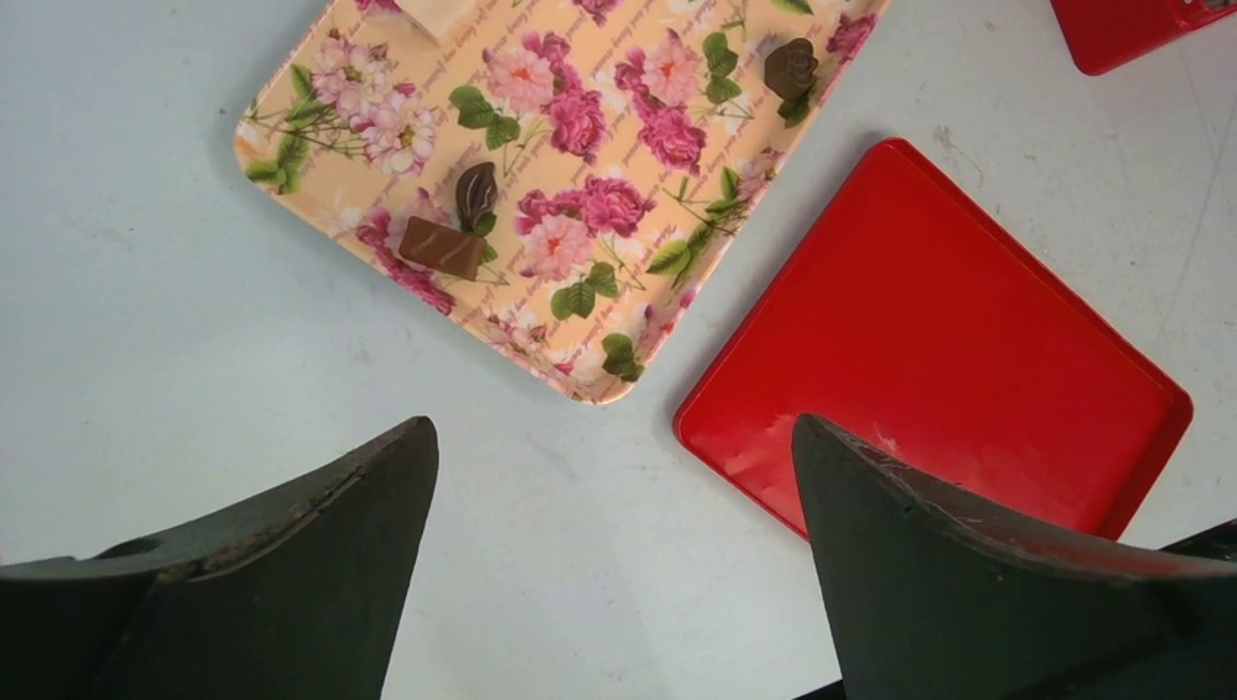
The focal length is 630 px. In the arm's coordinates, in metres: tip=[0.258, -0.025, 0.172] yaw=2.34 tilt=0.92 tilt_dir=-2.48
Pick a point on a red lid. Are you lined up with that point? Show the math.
Red lid: at (916, 336)
Going straight down, the gripper lands at: (574, 397)
Offset right in the image ≈ 0.187 m
Offset up in the image ≈ 0.031 m
Image right, in the arm's axes = (cos(yaw), sin(yaw)) = (cos(2.34), sin(2.34)) = (-0.696, 0.718)
Image up, in the arm's axes = (-sin(yaw), cos(yaw)) = (-0.718, -0.696)
Move = offset right · image right + offset up · image up = 0.187 · (-0.696, 0.718) + 0.031 · (-0.718, -0.696) = (-0.152, 0.113) m
New position = tip + move = (0.258, -0.025) + (-0.152, 0.113) = (0.106, 0.088) m
Distance to move = √((-0.152)² + 0.113²) = 0.189 m
Lined up (within 0.02 m)? 0.189 ≥ 0.02, so no
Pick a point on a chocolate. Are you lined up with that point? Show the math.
Chocolate: at (435, 247)
Going straight down, the gripper lands at: (574, 397)
Offset right in the image ≈ -0.065 m
Offset up in the image ≈ 0.070 m
Image right, in the arm's axes = (cos(yaw), sin(yaw)) = (cos(2.34), sin(2.34)) = (-0.696, 0.718)
Image up, in the arm's axes = (-sin(yaw), cos(yaw)) = (-0.718, -0.696)
Move = offset right · image right + offset up · image up = -0.065 · (-0.696, 0.718) + 0.070 · (-0.718, -0.696) = (-0.005, -0.095) m
New position = tip + move = (0.258, -0.025) + (-0.005, -0.095) = (0.253, -0.120) m
Distance to move = √((-0.005)² + (-0.095)²) = 0.095 m
Lined up (within 0.02 m)? 0.095 ≥ 0.02, so no
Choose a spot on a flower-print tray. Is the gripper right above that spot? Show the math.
Flower-print tray: at (603, 94)
Going straight down, the gripper lands at: (574, 397)
Offset right in the image ≈ 0.015 m
Offset up in the image ≈ 0.150 m
Image right, in the arm's axes = (cos(yaw), sin(yaw)) = (cos(2.34), sin(2.34)) = (-0.696, 0.718)
Image up, in the arm's axes = (-sin(yaw), cos(yaw)) = (-0.718, -0.696)
Move = offset right · image right + offset up · image up = 0.015 · (-0.696, 0.718) + 0.150 · (-0.718, -0.696) = (-0.118, -0.094) m
New position = tip + move = (0.258, -0.025) + (-0.118, -0.094) = (0.140, -0.119) m
Distance to move = √((-0.118)² + (-0.094)²) = 0.151 m
Lined up (within 0.02 m)? 0.151 ≥ 0.02, so no
